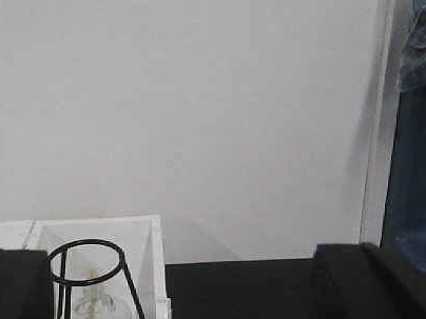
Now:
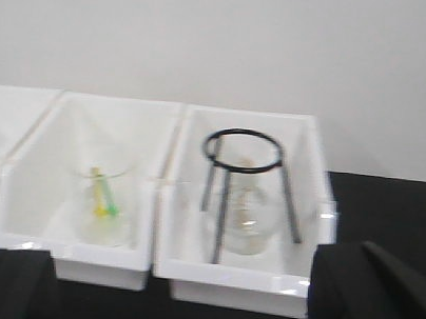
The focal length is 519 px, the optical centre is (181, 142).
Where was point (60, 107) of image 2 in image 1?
out of view
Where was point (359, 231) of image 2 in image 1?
out of view
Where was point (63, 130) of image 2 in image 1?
out of view
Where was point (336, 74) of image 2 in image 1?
[172, 173]
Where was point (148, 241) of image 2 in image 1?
out of view
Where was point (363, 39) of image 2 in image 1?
[188, 141]
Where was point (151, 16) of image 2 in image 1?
out of view
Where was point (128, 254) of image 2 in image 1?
out of view
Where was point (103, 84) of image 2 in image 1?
out of view
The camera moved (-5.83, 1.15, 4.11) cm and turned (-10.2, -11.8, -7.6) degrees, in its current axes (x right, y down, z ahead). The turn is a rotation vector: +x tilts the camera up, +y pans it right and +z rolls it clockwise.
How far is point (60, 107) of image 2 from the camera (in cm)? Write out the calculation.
Same point in image 1: out of view, so can't triangulate
Depth by eye ≈ 65.0 cm
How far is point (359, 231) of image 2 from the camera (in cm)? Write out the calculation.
Same point in image 1: out of view, so can't triangulate
Depth by eye ≈ 62.7 cm
